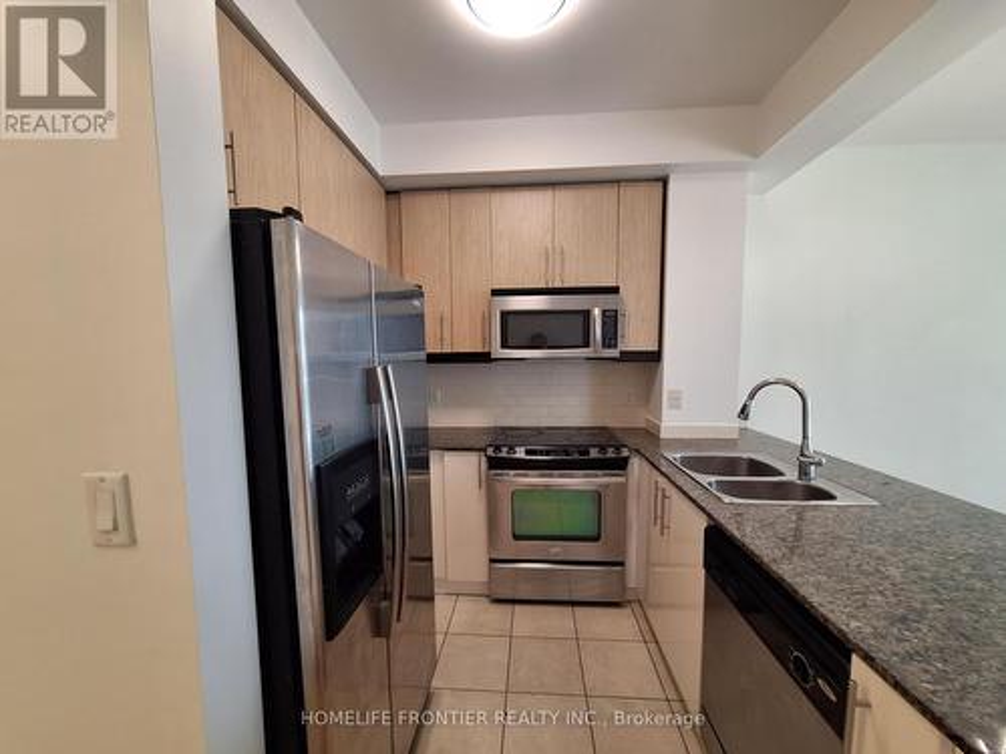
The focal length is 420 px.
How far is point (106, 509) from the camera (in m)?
0.72
